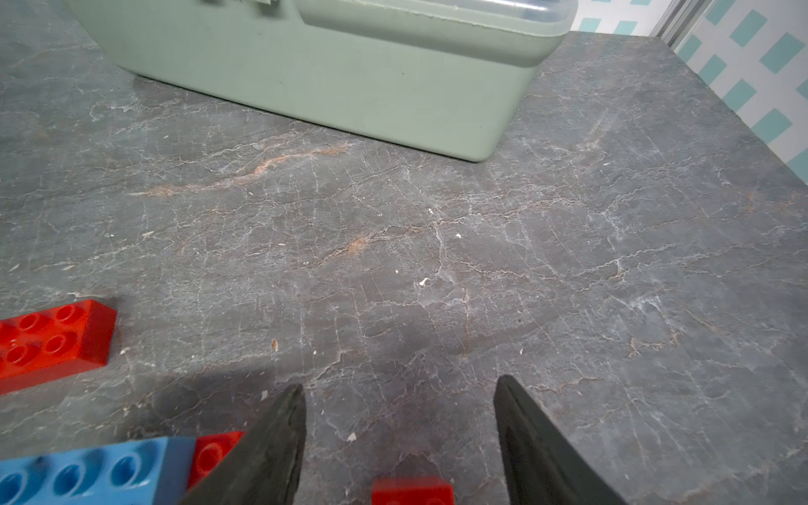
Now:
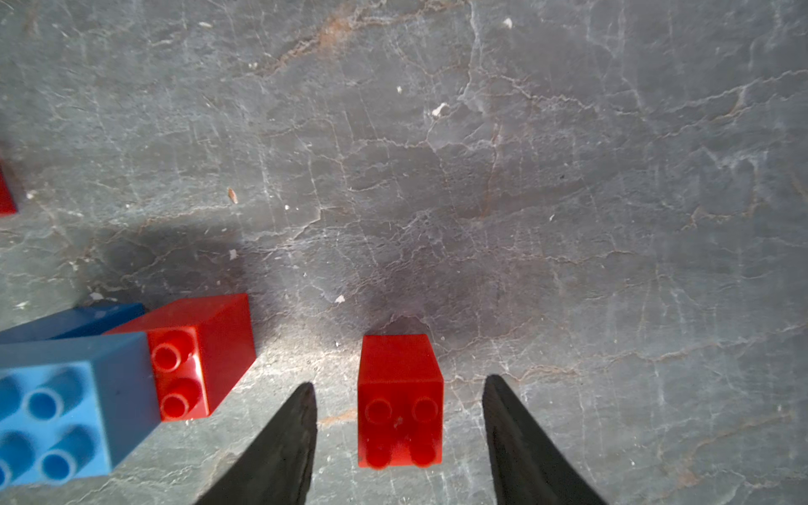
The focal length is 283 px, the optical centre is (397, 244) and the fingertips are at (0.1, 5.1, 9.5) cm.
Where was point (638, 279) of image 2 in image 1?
[615, 404]
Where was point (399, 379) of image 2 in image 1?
[410, 486]
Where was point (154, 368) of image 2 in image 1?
[195, 471]
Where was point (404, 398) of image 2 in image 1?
[415, 500]
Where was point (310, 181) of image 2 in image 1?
[334, 331]
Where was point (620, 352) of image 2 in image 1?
[638, 491]
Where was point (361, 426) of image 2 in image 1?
out of view
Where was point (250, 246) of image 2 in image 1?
[280, 387]
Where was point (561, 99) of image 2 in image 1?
[502, 272]
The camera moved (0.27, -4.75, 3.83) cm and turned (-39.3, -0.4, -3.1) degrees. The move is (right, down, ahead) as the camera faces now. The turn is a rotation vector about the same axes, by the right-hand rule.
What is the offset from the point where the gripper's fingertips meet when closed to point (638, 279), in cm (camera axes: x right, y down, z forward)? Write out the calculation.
Same point in image 1: (615, 404)
Lens distortion: small, but non-square pixels can throw off triangulation
Depth ≈ 14.6 cm
Right of the camera = (x − centre x) × depth ÷ focal length = (638 − 397) × 14.6 ÷ 283 = 12.4 cm
Down from the camera = (y − centre y) × depth ÷ focal length = (279 − 244) × 14.6 ÷ 283 = 1.8 cm
Offset = (right, down, depth) − fingertips = (12.4, 1.8, 14.6) − (0.1, 5.1, 9.5) = (12.3, -3.3, 5.1) cm
Between the fingers? no
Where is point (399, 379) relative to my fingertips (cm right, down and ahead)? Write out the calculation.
Same point in image 1: (410, 486)
Lens distortion: small
Without the rotation = (410, 486) rotated by (39.3, 0.4, 3.1) degrees = (403, 250)
Parallax in y = 250 − 379 = -129 px
Pixels from centre = 250 − 244 = 6 px
Depth = (focal length × move down − pixels from centre × move ahead) ÷ parallax = (283 × (-4.75) − 6 × 3.83) ÷ (-129) = (-1344.25 − 22.98) ÷ (-129) = -1367.23 ÷ (-129) = 10.6 cm
Right of the camera ≈ 0.1 cm
Down from the camera ≈ 4.7 cm
Offset = (right, down, depth) − fingertips = (0.1, 4.7, 10.6) − (0.1, 5.1, 9.5) = (0.0, -0.4, 1.1) cm
Between the fingers? maybe
